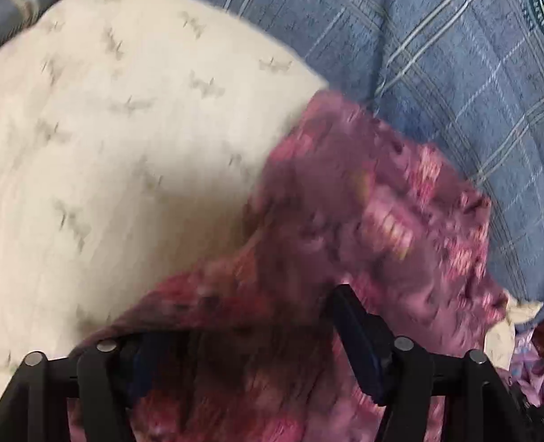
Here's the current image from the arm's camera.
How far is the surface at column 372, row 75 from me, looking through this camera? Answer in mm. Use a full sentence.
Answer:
The z-distance from the camera to the surface at column 372, row 75 is 191 mm.
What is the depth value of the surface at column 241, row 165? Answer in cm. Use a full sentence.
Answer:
Looking through the camera, the surface at column 241, row 165 is about 16.0 cm away.
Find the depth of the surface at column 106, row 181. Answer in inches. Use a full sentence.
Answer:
From the viewpoint of this photo, the surface at column 106, row 181 is 4.6 in away.
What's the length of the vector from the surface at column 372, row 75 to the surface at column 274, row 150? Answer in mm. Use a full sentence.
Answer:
The vector from the surface at column 372, row 75 to the surface at column 274, row 150 has a length of 111 mm.
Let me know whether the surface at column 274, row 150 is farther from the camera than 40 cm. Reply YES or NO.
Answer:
NO
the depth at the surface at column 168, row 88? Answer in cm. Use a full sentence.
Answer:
The depth of the surface at column 168, row 88 is 14.5 cm.
